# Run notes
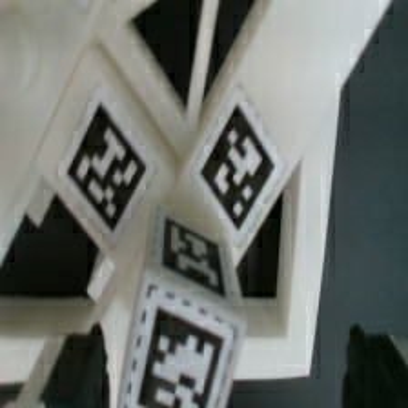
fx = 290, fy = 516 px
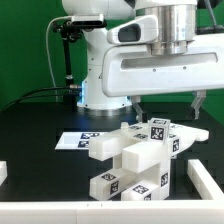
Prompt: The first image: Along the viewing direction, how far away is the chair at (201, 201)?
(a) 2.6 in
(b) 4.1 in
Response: b

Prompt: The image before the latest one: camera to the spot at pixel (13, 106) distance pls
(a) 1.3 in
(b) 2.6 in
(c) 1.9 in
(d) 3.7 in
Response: d

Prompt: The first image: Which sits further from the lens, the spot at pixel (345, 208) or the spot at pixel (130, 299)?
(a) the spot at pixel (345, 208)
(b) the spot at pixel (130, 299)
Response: a

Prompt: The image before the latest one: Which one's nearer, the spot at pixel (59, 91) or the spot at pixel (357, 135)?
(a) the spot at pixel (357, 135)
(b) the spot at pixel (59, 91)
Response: b

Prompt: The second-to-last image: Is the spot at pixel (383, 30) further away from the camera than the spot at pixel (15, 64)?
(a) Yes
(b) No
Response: a

